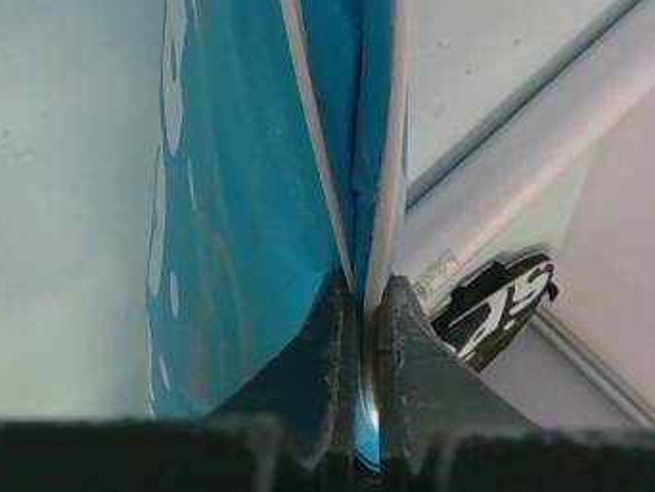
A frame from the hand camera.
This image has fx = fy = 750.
the depth at the surface at (121, 324)?
1: 82.9 centimeters 2: 47.7 centimeters
Answer:
2
Compared with the surface at (460, 31), is the surface at (380, 307) closer to the camera?
1: No 2: Yes
Answer:
2
Camera distance of the surface at (617, 372)?
1: 58.1 centimeters 2: 106.7 centimeters
Answer:
2
